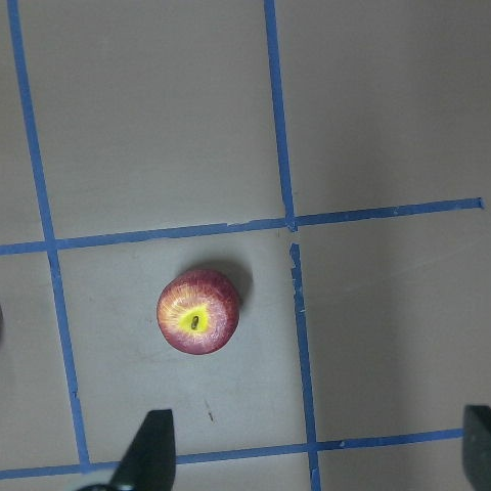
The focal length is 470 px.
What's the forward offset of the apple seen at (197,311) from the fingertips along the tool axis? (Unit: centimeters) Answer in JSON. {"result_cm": 25.4}
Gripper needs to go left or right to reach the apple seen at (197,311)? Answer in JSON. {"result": "left"}
